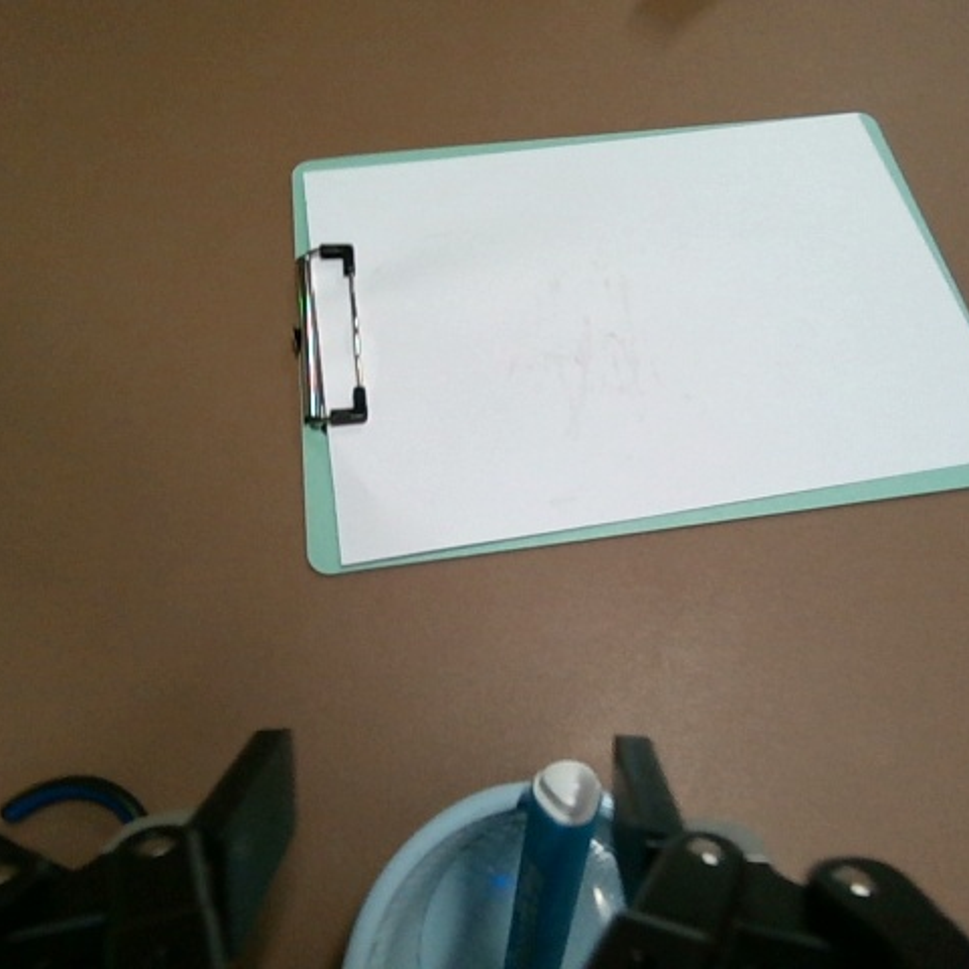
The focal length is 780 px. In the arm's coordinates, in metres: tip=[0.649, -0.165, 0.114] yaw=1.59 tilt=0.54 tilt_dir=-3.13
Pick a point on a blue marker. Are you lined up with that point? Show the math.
Blue marker: at (554, 867)
Spot straight below the gripper: (477, 800)
Offset right in the image ≈ 0.020 m
Offset up in the image ≈ -0.019 m
Image right, in the arm's axes = (cos(yaw), sin(yaw)) = (cos(1.59), sin(1.59)) = (-0.019, 1.000)
Image up, in the arm's axes = (-sin(yaw), cos(yaw)) = (-1.000, -0.019)
Move = offset right · image right + offset up · image up = 0.020 · (-0.019, 1.000) + (-0.019) · (-1.000, -0.019) = (0.019, 0.020) m
New position = tip + move = (0.649, -0.165) + (0.019, 0.020) = (0.668, -0.145) m
Length of the move = √(0.019² + 0.020²) = 0.028 m
Lined up (within 0.02 m)? 0.028 ≥ 0.02, so no
